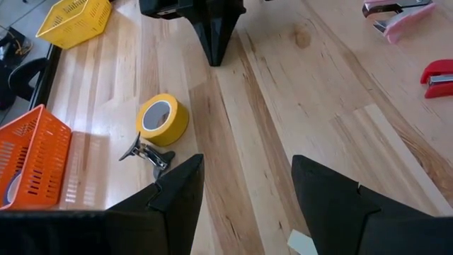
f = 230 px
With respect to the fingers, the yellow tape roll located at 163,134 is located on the left.
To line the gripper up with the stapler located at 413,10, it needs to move 15.9 centimeters right.
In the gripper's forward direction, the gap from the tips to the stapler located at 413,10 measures 13.8 centimeters.
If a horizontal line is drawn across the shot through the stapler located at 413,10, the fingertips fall below it.
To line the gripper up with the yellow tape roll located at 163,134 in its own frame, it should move 8.5 centimeters left and 3.8 centimeters down.
